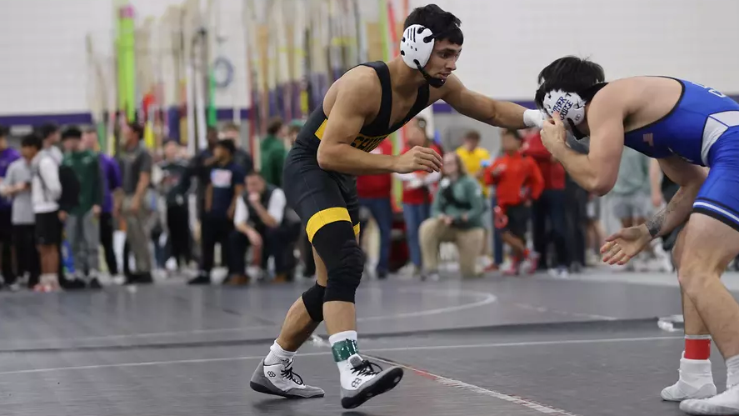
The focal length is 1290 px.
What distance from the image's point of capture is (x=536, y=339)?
27.6ft

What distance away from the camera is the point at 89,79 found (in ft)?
78.2

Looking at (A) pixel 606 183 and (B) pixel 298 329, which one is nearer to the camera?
(A) pixel 606 183

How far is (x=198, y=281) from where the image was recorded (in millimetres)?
16307

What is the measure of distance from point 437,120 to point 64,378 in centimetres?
1879

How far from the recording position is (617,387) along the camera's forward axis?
19.0 ft

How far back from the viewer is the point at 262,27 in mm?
21135

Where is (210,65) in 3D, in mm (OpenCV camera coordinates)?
(-2718, -2434, 22061)

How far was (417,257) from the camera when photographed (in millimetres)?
16138

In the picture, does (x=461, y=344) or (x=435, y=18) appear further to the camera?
(x=461, y=344)

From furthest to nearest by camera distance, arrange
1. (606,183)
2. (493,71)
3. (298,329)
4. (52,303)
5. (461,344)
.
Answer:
(493,71), (52,303), (461,344), (298,329), (606,183)

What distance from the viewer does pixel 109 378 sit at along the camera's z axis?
6.88 metres

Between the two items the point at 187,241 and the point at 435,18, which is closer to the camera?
the point at 435,18

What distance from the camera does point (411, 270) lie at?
1793cm

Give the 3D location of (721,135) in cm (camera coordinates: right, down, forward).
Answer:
(136, -28, 498)

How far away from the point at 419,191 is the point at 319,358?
29.3 feet

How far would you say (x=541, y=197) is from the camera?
15802mm

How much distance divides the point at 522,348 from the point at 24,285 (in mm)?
10434

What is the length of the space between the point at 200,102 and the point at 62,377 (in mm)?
15068

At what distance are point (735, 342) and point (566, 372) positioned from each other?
1.71 meters

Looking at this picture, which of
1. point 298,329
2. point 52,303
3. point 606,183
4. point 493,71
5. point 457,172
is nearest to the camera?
point 606,183

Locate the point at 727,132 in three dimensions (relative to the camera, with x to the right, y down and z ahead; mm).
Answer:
(1382, -293, 4974)

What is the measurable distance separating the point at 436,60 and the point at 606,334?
3626mm
